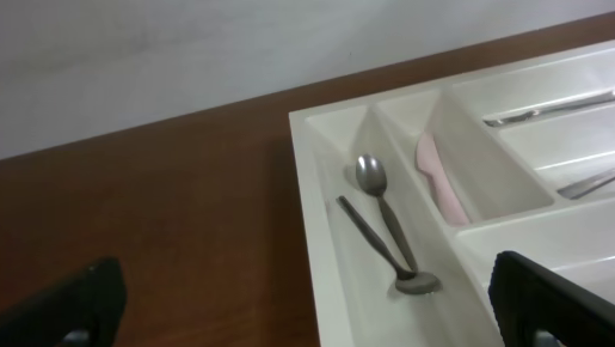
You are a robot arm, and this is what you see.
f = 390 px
Is the fingertip distance to the shiny metal spoon at pixel column 371, row 174 shorter than 49 cm? Yes or no?
yes
